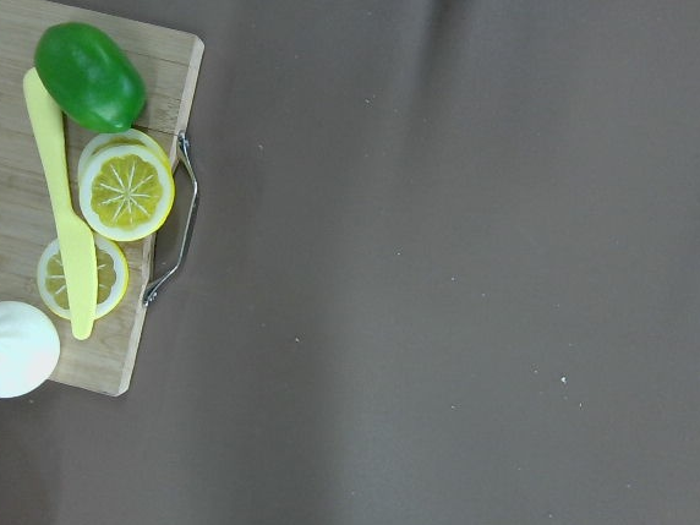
I need to know: is the surface at <273, 506> over 20 cm from the camera? True or false?
Answer:
True.
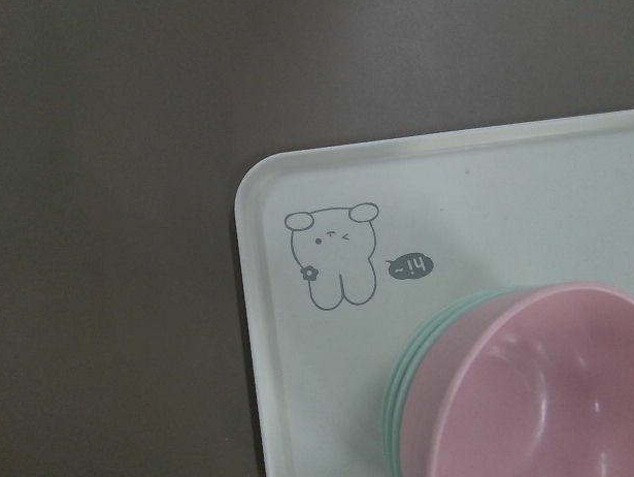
I need to know: is the surface at <367, 383> over 10 cm from the camera? True or false?
Answer:
True.
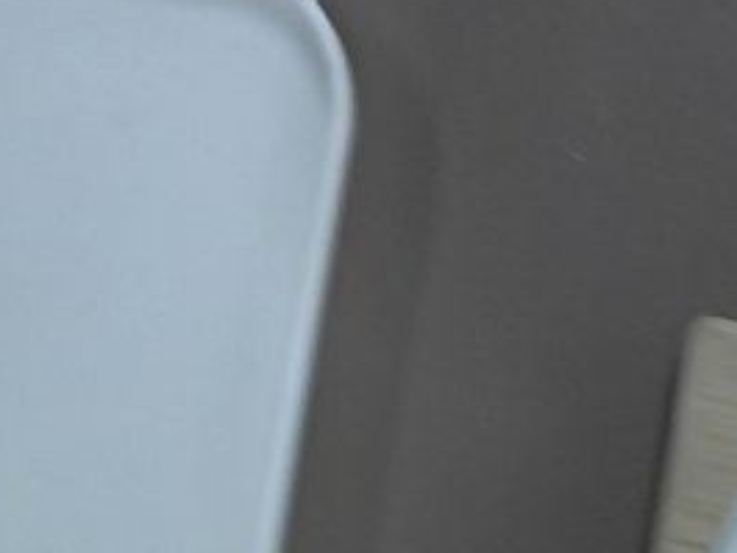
I need to know: is the surface at <134, 65> over 20 cm from the camera? True or false?
Answer:
True.
